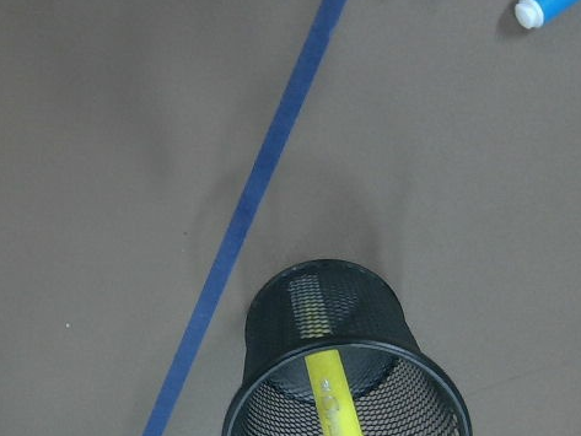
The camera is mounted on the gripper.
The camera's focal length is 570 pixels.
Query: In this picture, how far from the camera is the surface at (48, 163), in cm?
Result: 26.8
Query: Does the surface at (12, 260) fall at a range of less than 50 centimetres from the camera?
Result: yes
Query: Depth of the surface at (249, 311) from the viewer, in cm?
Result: 28.5
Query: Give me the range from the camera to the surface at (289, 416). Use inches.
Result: 11.0
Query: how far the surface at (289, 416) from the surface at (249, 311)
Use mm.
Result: 56
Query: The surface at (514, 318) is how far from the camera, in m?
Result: 0.293
